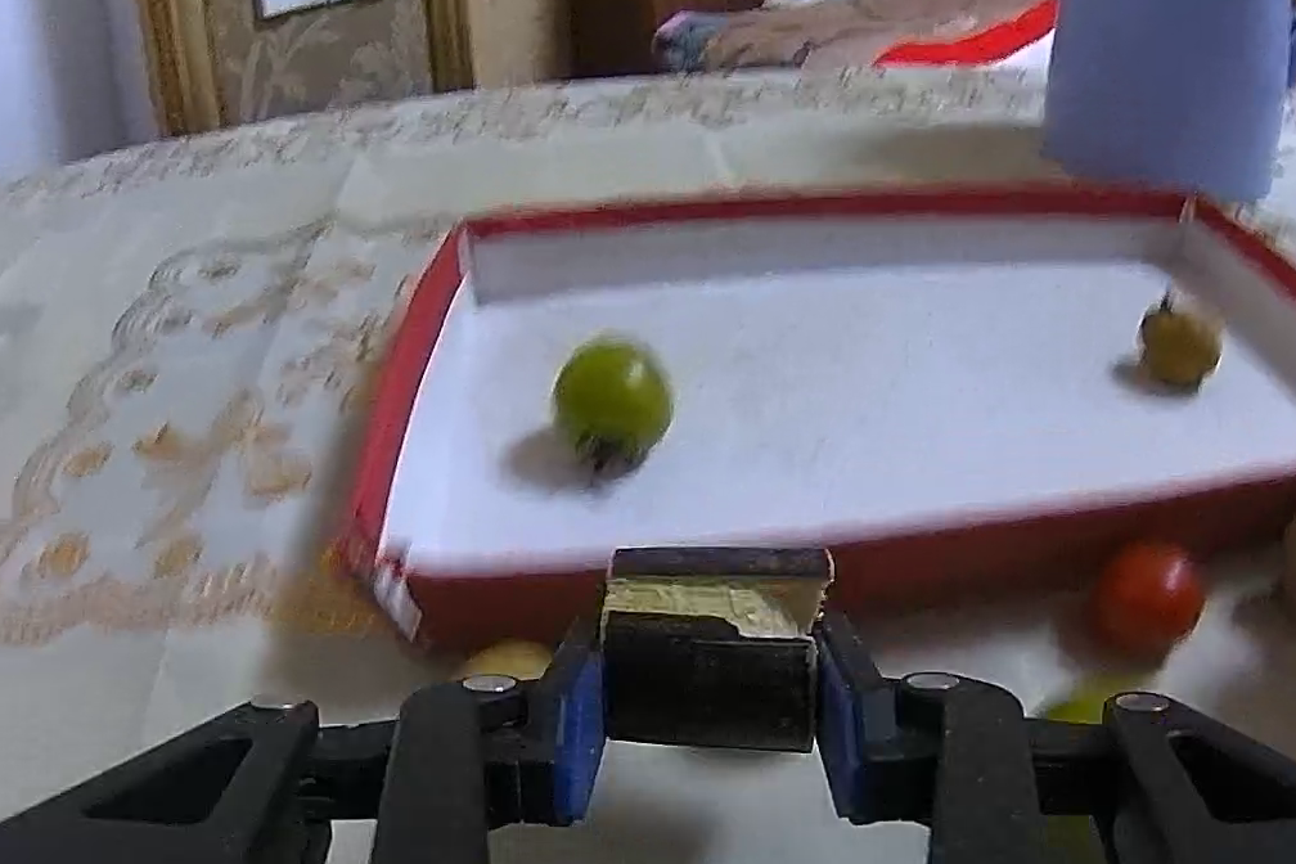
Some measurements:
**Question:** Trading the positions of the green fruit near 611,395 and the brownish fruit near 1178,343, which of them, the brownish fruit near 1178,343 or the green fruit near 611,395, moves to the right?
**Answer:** the green fruit

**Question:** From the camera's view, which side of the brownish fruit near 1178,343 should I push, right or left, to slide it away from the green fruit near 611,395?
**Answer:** left

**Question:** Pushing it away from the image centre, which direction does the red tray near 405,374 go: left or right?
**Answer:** left

